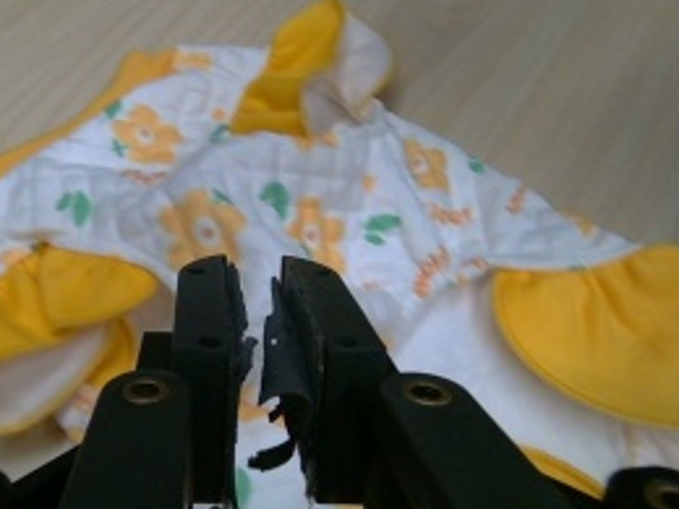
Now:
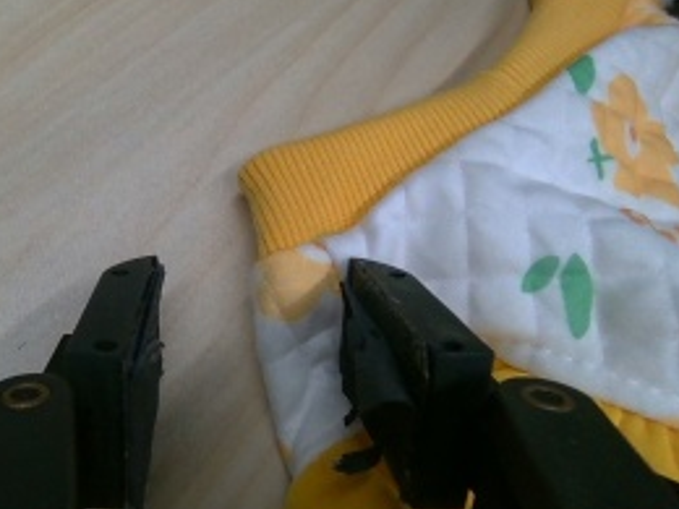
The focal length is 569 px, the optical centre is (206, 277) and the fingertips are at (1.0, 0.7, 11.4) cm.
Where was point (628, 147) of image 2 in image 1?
[139, 139]
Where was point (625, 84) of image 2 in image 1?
[142, 109]
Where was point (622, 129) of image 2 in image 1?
[135, 131]
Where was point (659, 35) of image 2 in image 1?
[172, 80]
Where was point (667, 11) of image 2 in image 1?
[206, 64]
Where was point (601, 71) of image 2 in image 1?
[126, 105]
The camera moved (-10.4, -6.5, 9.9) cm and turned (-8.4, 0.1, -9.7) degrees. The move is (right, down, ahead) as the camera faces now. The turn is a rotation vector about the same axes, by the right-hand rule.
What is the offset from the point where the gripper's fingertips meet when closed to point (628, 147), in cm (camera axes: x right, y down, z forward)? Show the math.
In image 1: (139, 139)
Lens distortion: small
With the camera's turn undone = (139, 139) rotated by (8.4, -0.1, 9.7) degrees = (167, 37)
Parallax in x = 167 - 628 = -461 px
Pixels from centre = 167 - 206 = -39 px
Depth = (focal length * move right - pixels from centre * move ahead) / parallax = (569 * (-10.4) - (-39) * 9.9) / (-461) = (-5917.6 - (-386.1)) / (-461) = -5531.5 / (-461) = 12.0 cm
Right of the camera = (x - centre x) * depth / focal length = (628 - 206) * 12.0 / 569 = 8.9 cm
Down from the camera = (y - centre y) * depth / focal length = (147 - 277) * 12.0 / 569 = -2.7 cm
From the fingertips = (right, down, depth) - fingertips = (8.9, -2.7, 12.0) - (1.0, 0.7, 11.4) = (7.9, -3.4, 0.6) cm
If I closed now, would that point be between the fingertips? no
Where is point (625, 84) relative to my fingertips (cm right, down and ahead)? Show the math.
In image 1: (142, 109)
Lens distortion: small
With the camera's turn undone = (142, 109) rotated by (8.4, -0.1, 9.7) degrees = (176, 5)
Parallax in x = 176 - 625 = -449 px
Pixels from centre = 176 - 206 = -30 px
Depth = (focal length * move right - pixels from centre * move ahead) / parallax = (569 * (-10.4) - (-30) * 9.9) / (-449) = (-5917.6 - (-297)) / (-449) = -5620.6 / (-449) = 12.5 cm
Right of the camera = (x - centre x) * depth / focal length = (625 - 206) * 12.5 / 569 = 9.2 cm
Down from the camera = (y - centre y) * depth / focal length = (84 - 277) * 12.5 / 569 = -4.2 cm
From the fingertips = (right, down, depth) - fingertips = (9.2, -4.2, 12.5) - (1.0, 0.7, 11.4) = (8.2, -4.9, 1.1) cm
If I closed now, would that point be between the fingertips? no
